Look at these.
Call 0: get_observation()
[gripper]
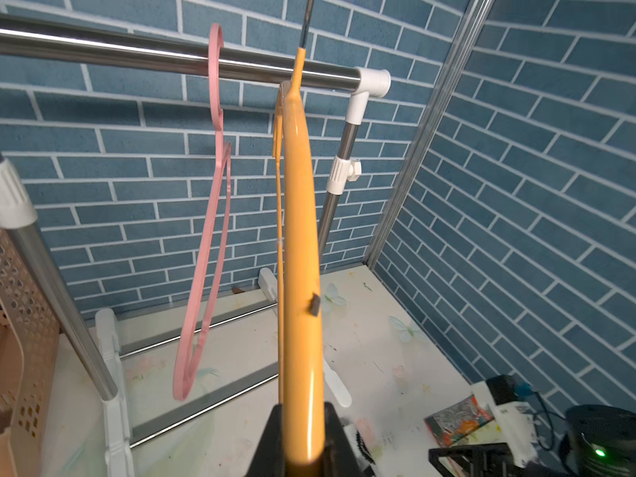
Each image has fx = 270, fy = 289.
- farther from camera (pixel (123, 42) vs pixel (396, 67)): pixel (396, 67)
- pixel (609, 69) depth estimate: 17 inches
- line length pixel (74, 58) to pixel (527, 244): 28 inches
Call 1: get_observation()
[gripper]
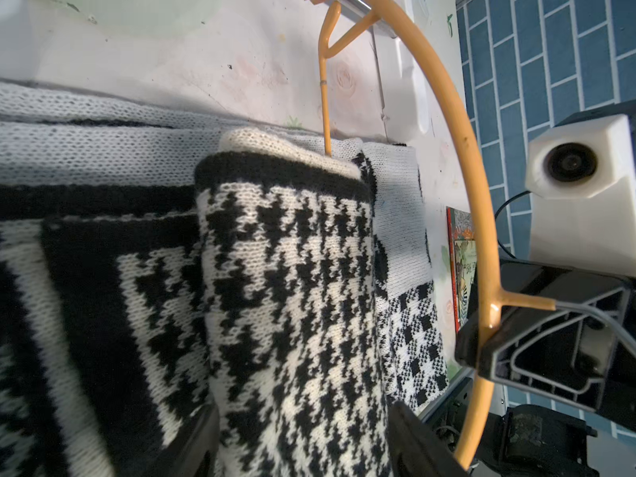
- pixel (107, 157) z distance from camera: 5 inches
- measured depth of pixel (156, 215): 5 inches
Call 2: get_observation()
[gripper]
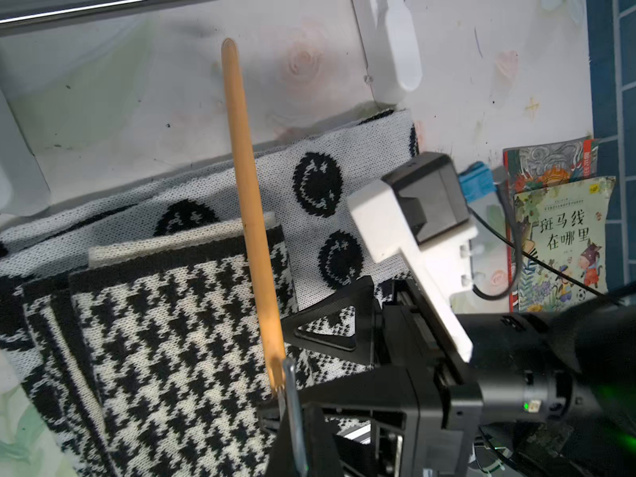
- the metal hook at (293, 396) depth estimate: 3 inches
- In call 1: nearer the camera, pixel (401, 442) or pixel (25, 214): pixel (401, 442)
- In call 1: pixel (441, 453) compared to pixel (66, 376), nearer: pixel (441, 453)
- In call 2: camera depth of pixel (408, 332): 6 inches
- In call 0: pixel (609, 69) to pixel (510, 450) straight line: 21 inches
